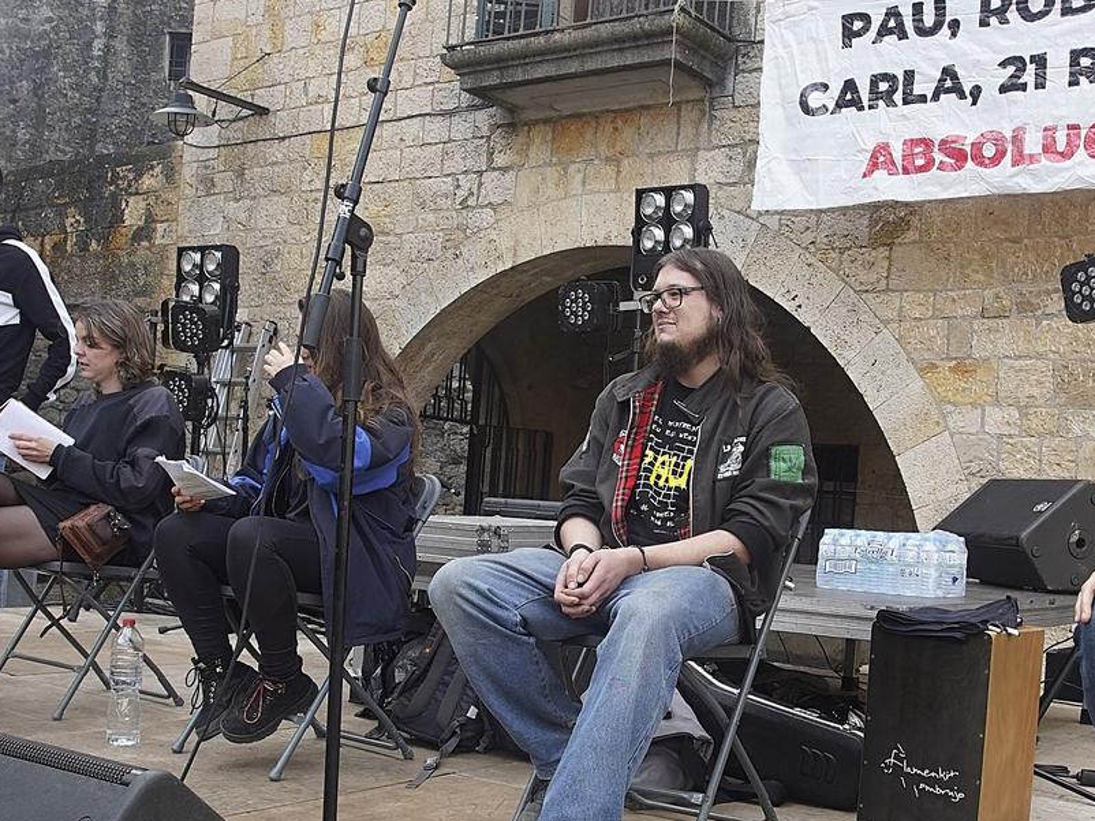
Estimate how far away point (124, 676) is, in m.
3.86
